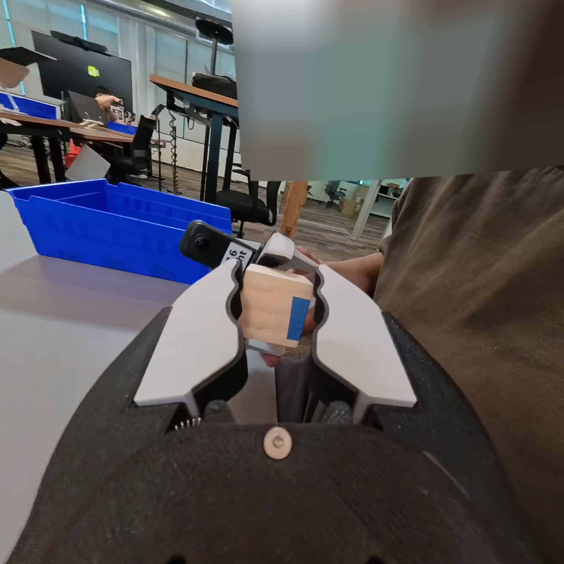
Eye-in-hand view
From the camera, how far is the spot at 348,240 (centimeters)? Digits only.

398.6

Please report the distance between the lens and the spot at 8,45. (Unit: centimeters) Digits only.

480.5

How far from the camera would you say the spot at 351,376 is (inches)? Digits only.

2.7

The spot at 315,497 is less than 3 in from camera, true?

Yes

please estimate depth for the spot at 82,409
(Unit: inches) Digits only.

2.4

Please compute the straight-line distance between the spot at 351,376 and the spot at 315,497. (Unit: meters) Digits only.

0.031

